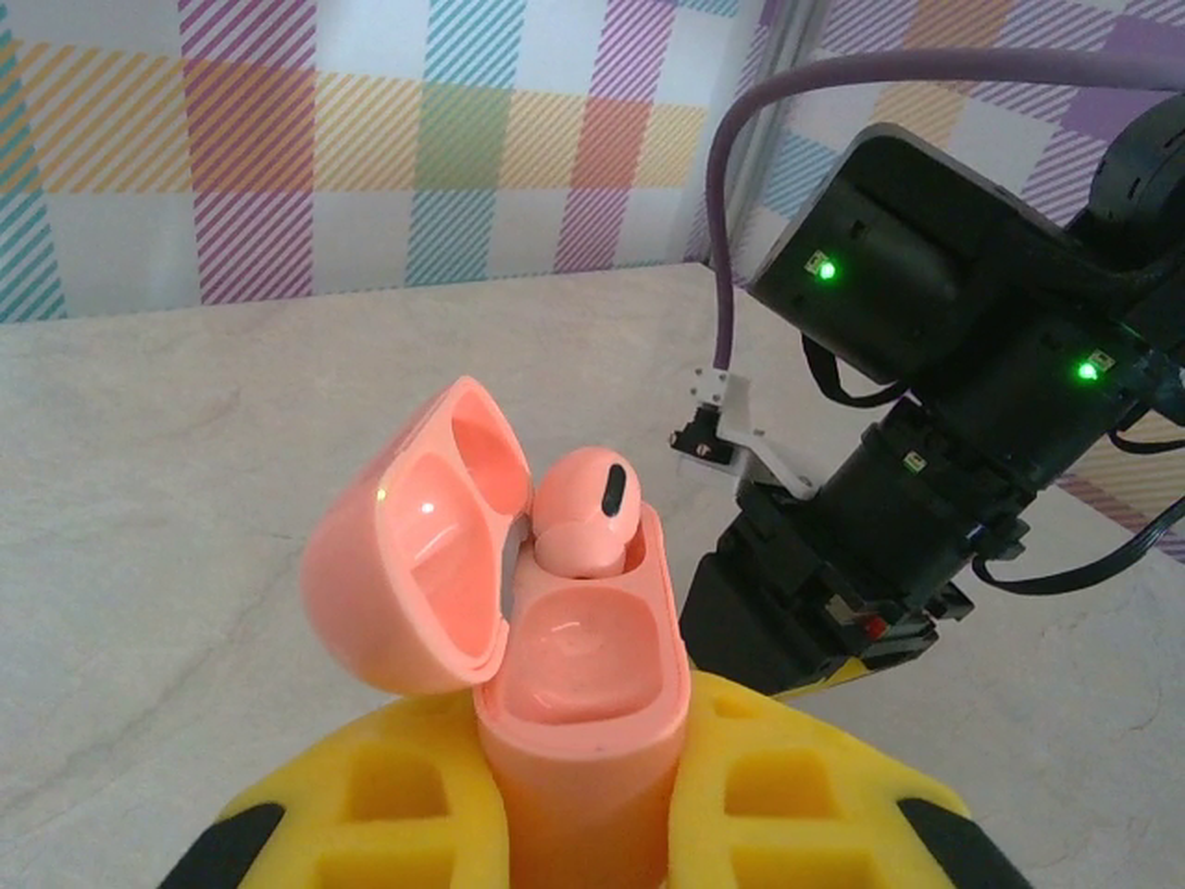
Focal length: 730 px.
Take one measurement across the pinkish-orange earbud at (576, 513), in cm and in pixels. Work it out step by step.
True span ≈ 1.5 cm
Endpoints: (534, 513), (639, 513)
Span in pixels = 639 - 534 = 105 px
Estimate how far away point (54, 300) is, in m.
0.495
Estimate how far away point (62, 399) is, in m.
0.423
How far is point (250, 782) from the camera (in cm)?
27.4
